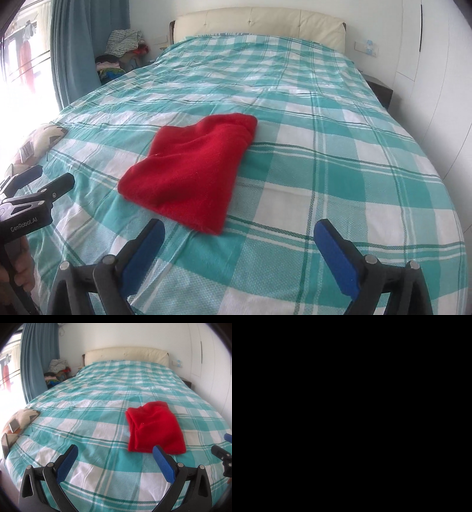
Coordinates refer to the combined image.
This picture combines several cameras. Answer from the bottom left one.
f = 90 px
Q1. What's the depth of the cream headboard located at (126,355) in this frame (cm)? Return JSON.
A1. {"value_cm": 128.2}

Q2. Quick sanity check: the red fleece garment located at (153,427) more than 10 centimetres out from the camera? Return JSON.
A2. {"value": true}

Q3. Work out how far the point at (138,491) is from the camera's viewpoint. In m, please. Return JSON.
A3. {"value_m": 0.152}

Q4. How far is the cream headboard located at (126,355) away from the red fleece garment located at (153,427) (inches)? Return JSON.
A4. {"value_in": 61.0}

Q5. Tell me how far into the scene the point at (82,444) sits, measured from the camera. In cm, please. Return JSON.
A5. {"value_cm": 27.4}

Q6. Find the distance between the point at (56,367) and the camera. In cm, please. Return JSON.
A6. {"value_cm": 150.9}

